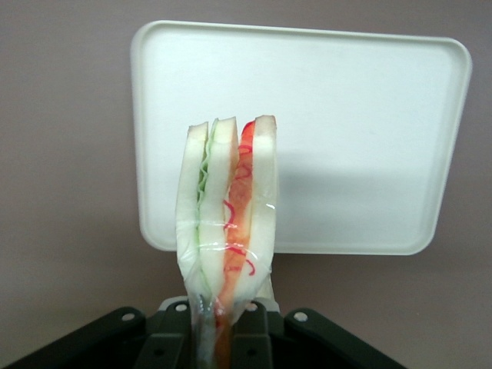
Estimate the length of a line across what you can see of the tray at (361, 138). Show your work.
True size ~ 27.1 cm
Opposite edges: (297, 253), (301, 29)
Size in the image = sqrt((301 - 297)**2 + (253 - 29)**2) = 224 px
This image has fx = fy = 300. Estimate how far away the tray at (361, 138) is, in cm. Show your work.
Depth = focal length * true size / size in the image = 300 * 27.1 / 224 = 36.3 cm
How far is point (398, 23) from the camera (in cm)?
33.2
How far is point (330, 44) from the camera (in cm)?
33.3
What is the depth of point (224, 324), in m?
0.108
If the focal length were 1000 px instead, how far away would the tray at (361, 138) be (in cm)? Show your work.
Depth = focal length * true size / size in the image = 1000 * 27.1 / 224 = 121.0 cm
